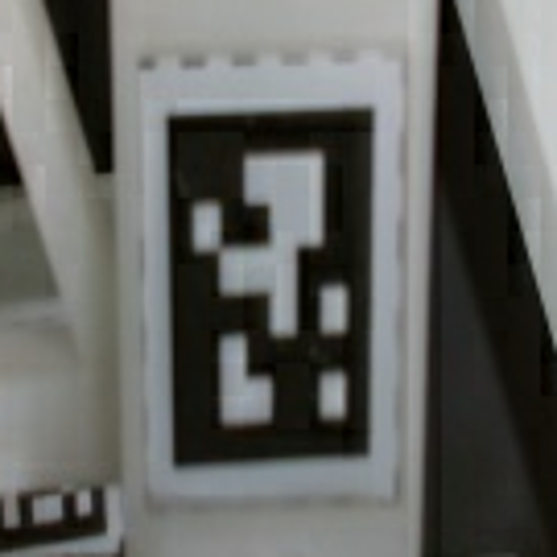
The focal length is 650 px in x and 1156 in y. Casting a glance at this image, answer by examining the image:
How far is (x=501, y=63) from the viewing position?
19.9 centimetres

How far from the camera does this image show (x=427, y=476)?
0.750 feet

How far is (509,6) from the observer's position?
0.188 m

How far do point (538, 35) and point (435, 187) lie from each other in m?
0.042

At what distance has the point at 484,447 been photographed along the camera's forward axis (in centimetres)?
23.1

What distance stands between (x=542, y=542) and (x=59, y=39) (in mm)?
188

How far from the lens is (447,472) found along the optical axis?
0.230 metres

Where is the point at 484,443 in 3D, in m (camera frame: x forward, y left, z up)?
(0.230, -0.070, -0.031)

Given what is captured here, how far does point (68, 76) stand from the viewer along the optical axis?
198 mm

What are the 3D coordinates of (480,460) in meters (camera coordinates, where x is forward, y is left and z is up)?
(0.231, -0.068, -0.035)

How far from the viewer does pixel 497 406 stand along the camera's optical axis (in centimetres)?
23.0

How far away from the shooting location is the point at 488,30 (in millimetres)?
199

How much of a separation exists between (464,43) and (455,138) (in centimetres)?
1.7

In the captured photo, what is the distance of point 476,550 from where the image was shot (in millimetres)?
235

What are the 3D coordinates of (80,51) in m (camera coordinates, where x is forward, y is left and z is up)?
(0.198, 0.062, 0.040)
